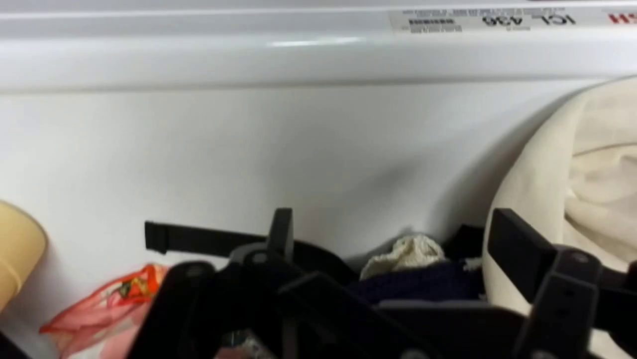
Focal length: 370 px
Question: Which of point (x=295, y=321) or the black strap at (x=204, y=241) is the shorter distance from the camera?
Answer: Point (x=295, y=321).

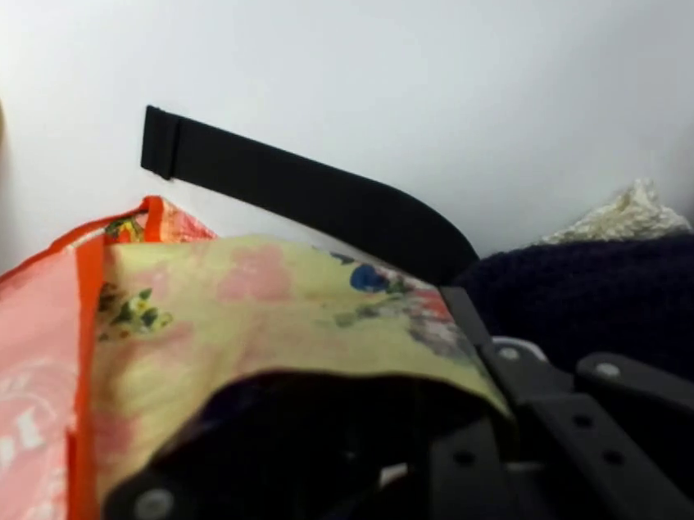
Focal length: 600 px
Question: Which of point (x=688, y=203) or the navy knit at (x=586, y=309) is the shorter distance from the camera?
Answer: The navy knit at (x=586, y=309).

